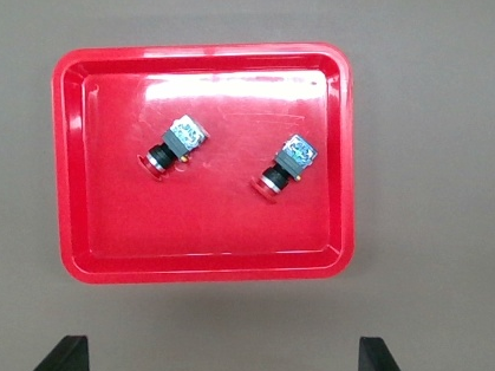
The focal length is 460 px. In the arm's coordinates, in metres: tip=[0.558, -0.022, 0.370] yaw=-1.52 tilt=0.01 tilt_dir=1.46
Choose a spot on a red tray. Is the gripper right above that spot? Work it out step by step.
Red tray: at (109, 227)
Going straight down, the gripper lands at: (247, 199)
Gap right in the picture ≈ -0.164 m
Gap up in the picture ≈ -0.031 m
Picture right, in the arm's axes = (cos(yaw), sin(yaw)) = (cos(-1.52), sin(-1.52)) = (0.051, -0.999)
Picture up, in the arm's axes = (-sin(yaw), cos(yaw)) = (0.999, 0.051)
Move = gap right × picture right + gap up × picture up = -0.164 × (0.051, -0.999) + (-0.031) × (0.999, 0.051) = (-0.039, 0.162) m
New position = tip + move = (0.558, -0.022) + (-0.039, 0.162) = (0.519, 0.140) m
Distance to move = √((-0.039)² + 0.162²) = 0.167 m
Lined up (within 0.02 m)? 0.167 ≥ 0.02, so no
